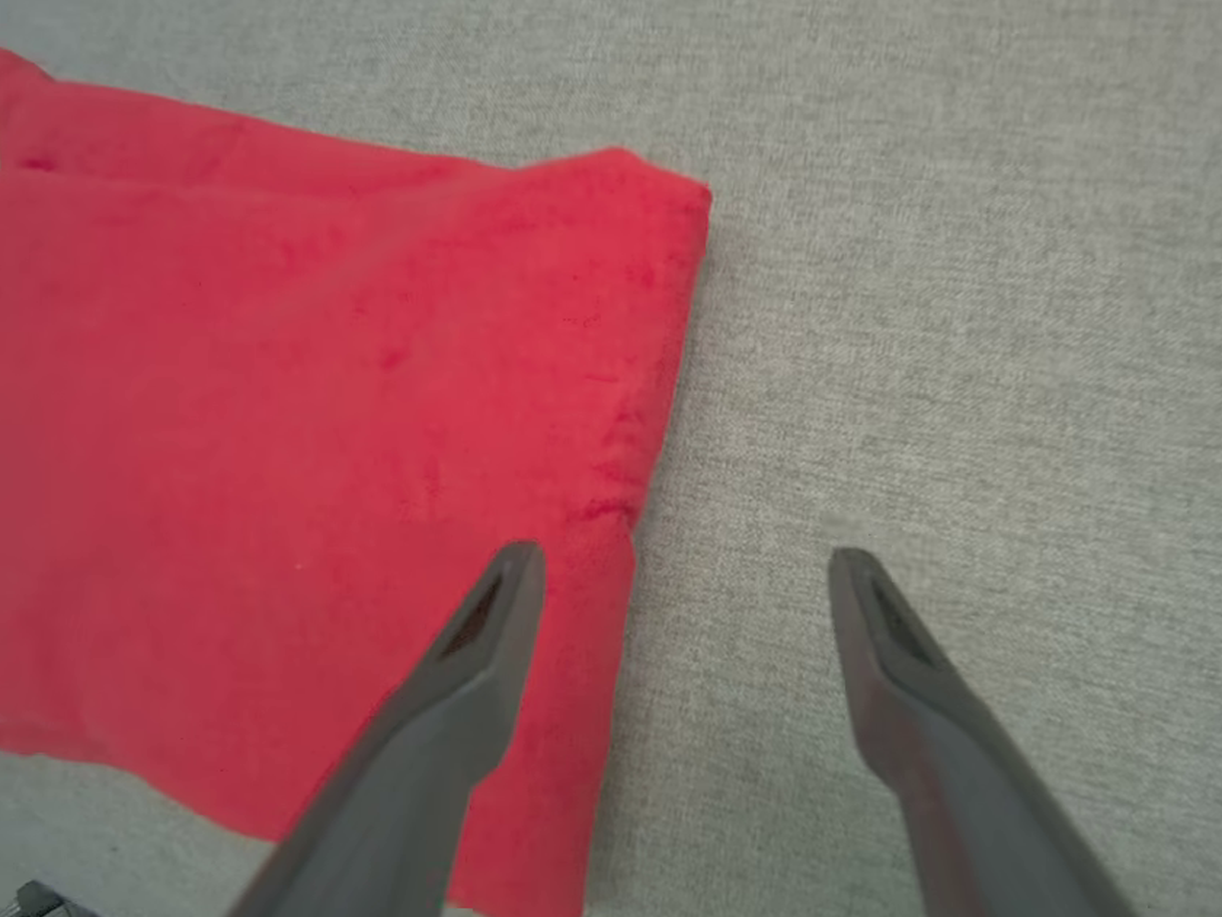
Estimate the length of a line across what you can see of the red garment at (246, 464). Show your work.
Actual size ≈ 16.1 cm
Edges: (184, 802), (307, 135)
Size in pixels = √((307 − 184)² + (802 − 135)²) = 678 px
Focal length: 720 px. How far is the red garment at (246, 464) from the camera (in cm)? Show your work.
Distance from the camera = focal length × actual size ÷ size in pixels = 720 × 16.1 ÷ 678 = 17.1 cm
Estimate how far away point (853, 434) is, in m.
0.151
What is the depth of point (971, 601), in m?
0.142
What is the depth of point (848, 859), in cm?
14.2
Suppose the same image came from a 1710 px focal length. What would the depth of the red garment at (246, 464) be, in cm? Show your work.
Distance from the camera = focal length × actual size ÷ size in pixels = 1710 × 16.1 ÷ 678 = 40.6 cm
